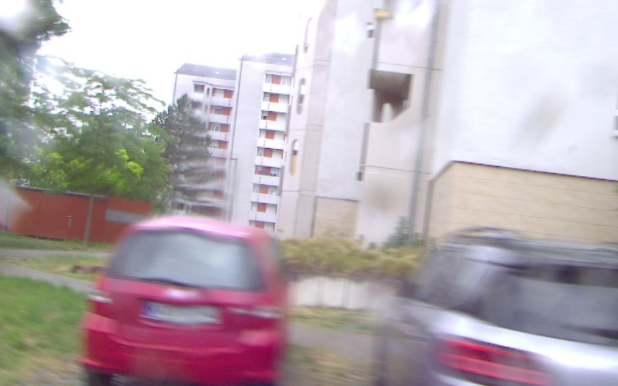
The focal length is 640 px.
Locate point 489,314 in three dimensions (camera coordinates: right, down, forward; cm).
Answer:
(85, 55, 293)

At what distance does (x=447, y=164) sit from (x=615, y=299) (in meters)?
11.2

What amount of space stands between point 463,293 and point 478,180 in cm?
986

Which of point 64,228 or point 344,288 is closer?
point 344,288

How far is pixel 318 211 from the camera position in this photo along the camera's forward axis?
2679 cm

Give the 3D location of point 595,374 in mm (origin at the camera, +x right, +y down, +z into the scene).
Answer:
(1223, 743, 2606)

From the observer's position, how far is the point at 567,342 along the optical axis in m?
2.66

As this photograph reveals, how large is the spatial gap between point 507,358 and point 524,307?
0.24m

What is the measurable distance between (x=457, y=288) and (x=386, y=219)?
520 inches

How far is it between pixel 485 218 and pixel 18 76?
15.6 meters

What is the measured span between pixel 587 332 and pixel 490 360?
1.41 feet

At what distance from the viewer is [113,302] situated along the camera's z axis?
498 cm

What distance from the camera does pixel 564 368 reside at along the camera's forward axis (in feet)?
8.70

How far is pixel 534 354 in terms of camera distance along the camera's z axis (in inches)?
106

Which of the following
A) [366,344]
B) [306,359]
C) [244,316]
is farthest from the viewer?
[366,344]

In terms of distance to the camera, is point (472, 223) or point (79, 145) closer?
point (472, 223)

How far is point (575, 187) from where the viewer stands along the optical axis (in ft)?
41.8

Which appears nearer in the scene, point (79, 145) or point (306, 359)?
point (306, 359)

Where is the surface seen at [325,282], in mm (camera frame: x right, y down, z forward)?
(334, 1709, 12586)

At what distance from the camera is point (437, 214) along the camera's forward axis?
14750mm

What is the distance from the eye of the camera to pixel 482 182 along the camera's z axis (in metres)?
12.9

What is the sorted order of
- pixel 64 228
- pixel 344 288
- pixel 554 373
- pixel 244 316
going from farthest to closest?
pixel 64 228, pixel 344 288, pixel 244 316, pixel 554 373

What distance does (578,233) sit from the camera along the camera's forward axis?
12.6m
